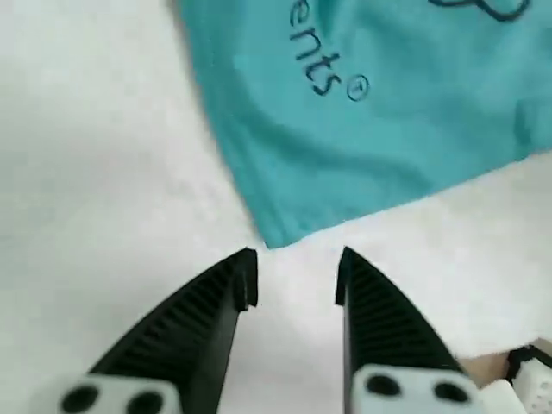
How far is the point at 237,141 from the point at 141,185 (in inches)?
2.26

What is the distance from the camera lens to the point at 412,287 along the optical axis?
22.7 centimetres

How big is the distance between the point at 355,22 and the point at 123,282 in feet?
0.60

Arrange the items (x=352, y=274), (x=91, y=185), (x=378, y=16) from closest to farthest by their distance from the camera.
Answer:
(x=352, y=274) → (x=378, y=16) → (x=91, y=185)

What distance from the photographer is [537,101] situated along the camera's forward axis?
0.592ft

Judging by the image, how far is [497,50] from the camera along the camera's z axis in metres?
0.17

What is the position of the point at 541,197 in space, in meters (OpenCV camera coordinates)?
(0.135, -0.006, 0.199)

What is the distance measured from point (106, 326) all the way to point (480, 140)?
234mm

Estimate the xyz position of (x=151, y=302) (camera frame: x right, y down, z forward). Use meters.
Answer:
(-0.074, 0.056, 0.232)

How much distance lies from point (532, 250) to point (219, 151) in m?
0.18

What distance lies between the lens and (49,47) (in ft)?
0.58

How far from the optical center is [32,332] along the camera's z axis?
0.24m

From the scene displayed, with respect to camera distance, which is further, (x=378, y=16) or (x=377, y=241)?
(x=377, y=241)

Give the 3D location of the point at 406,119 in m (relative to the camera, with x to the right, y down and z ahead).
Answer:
(0.062, -0.042, 0.185)

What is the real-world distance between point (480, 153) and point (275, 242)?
112 millimetres

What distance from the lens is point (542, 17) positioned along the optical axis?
0.16m

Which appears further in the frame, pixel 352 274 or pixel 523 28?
pixel 523 28

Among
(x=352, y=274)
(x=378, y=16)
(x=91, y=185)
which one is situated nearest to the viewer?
(x=352, y=274)

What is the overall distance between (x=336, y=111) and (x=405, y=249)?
8.7 cm

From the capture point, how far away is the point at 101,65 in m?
0.18

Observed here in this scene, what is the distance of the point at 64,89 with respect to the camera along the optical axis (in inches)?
7.26

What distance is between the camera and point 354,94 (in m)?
0.18
